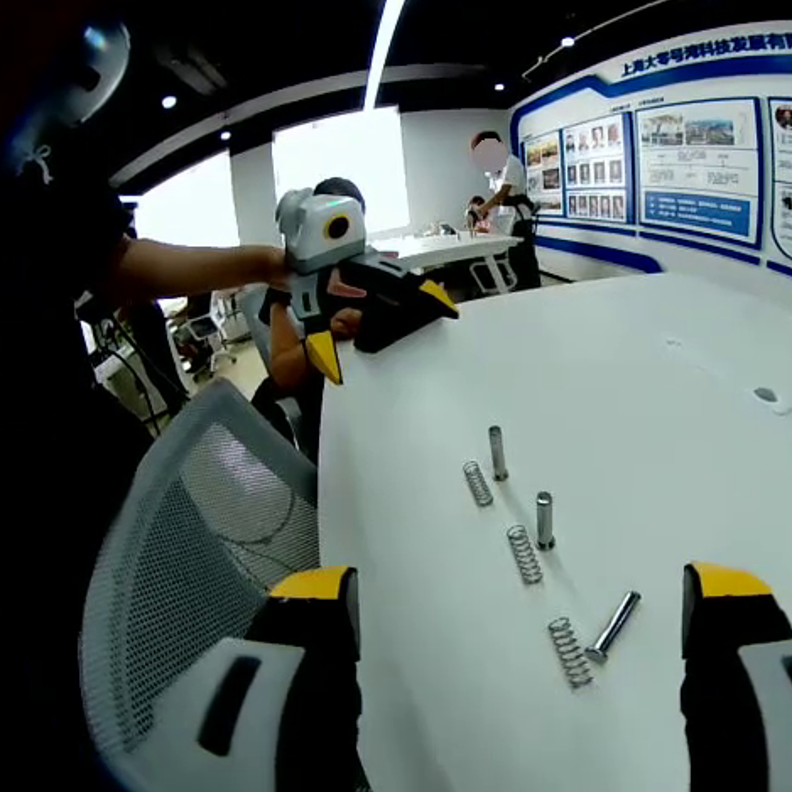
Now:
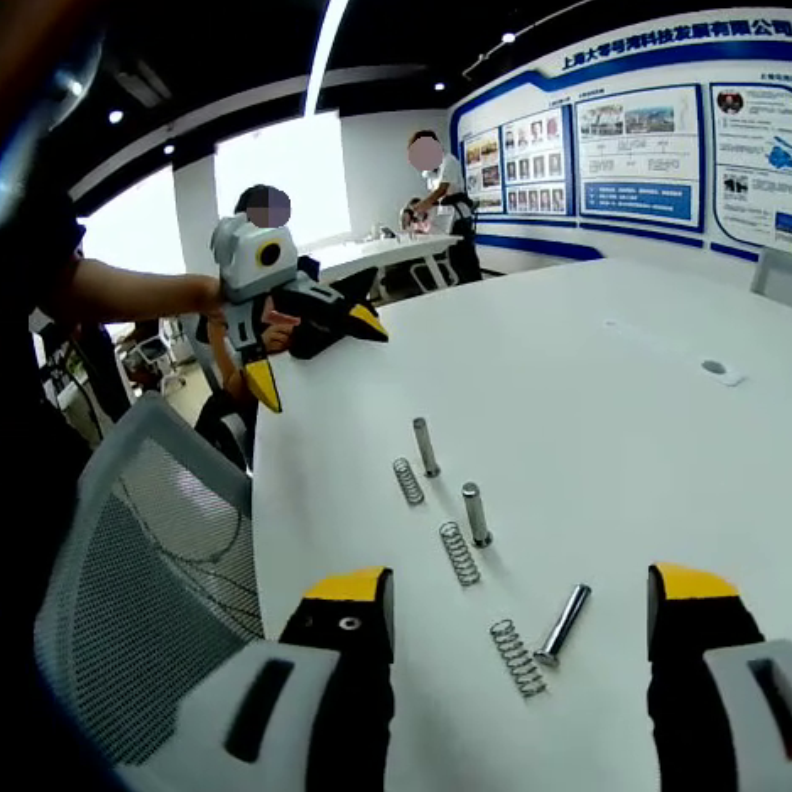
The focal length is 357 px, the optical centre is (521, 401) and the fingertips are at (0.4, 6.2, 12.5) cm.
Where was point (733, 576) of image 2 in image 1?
[767, 578]
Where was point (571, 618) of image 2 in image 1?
[621, 621]
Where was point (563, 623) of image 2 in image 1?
[613, 625]
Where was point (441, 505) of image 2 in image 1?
[509, 508]
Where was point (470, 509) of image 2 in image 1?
[540, 515]
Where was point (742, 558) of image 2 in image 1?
[778, 571]
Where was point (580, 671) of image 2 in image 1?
[625, 668]
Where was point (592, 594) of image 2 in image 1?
[641, 601]
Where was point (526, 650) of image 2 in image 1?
[578, 646]
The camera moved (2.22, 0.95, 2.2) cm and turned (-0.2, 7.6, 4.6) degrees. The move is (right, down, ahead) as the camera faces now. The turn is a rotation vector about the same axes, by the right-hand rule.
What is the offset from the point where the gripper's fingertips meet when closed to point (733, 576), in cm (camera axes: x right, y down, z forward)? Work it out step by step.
In image 1: (767, 578)
Lens distortion: too large to triangulate
Estimated depth ≈ 20.2 cm
Right of the camera ≈ 15.3 cm
Down from the camera ≈ 12.7 cm
Offset = (right, down, depth) - fingertips = (15.3, 12.7, 20.2) - (0.4, 6.2, 12.5) = (14.9, 6.5, 7.7) cm
Between the fingers? no
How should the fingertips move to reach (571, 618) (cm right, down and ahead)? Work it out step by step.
In image 1: (621, 621)
Lens distortion: too large to triangulate
Estimated depth ≈ 19.0 cm
Right of the camera ≈ 3.1 cm
Down from the camera ≈ 13.5 cm
Offset = (right, down, depth) - fingertips = (3.1, 13.5, 19.0) - (0.4, 6.2, 12.5) = (2.7, 7.3, 6.5) cm
Between the fingers? no
